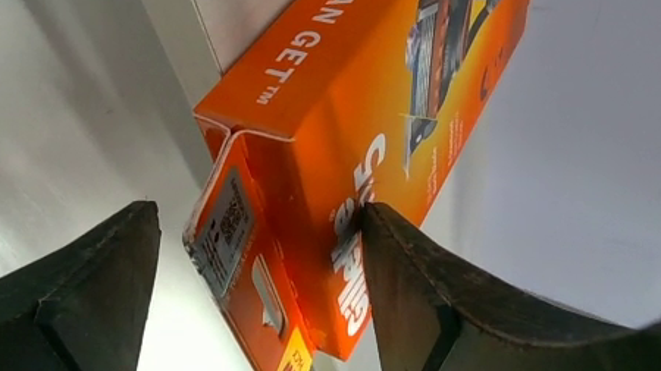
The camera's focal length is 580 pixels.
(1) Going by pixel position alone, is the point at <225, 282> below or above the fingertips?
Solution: below
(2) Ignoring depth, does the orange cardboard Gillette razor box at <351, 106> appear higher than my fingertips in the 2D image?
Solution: yes
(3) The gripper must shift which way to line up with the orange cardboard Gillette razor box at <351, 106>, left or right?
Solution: right
